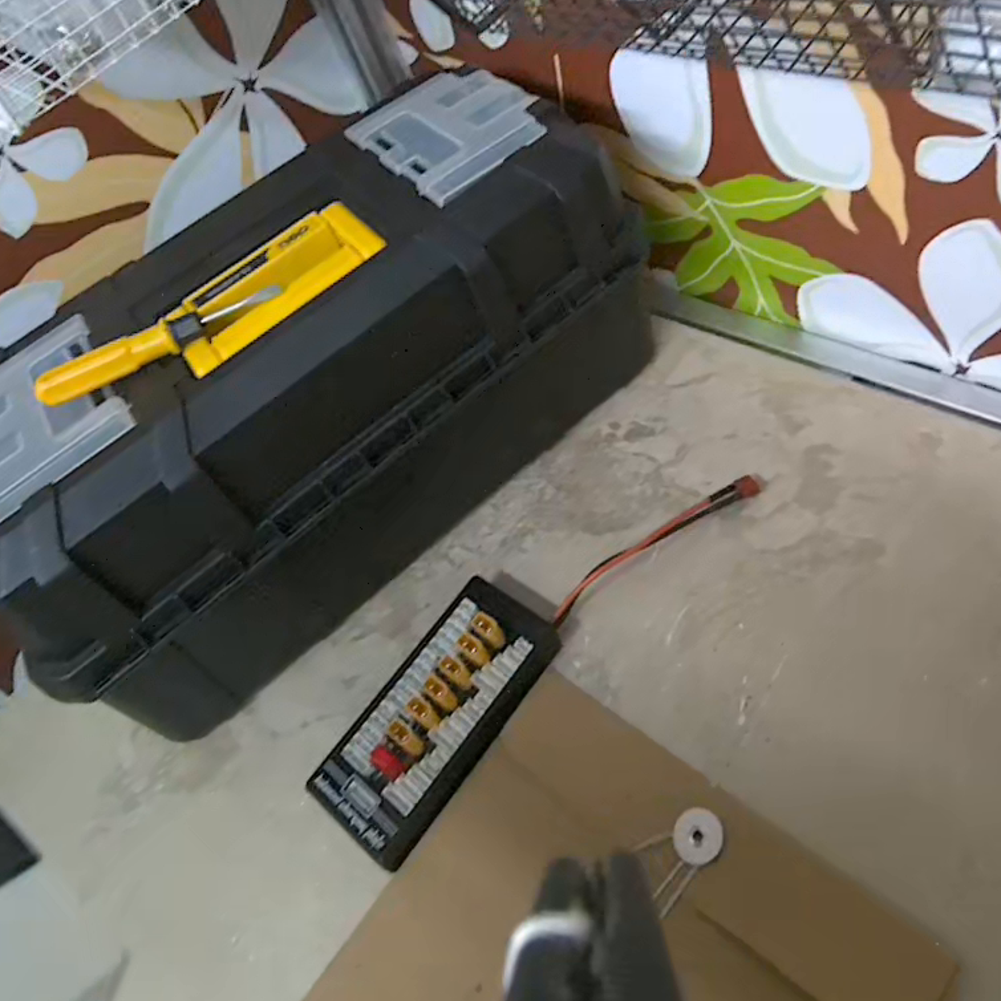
<question>How wide do my fingers need to spread to hold the black connector board? In meters, please.</question>
<answer>roughly 0.069 metres</answer>
<question>How far is the black connector board from where the picture was taken? In meters, please.</question>
<answer>roughly 0.475 metres</answer>
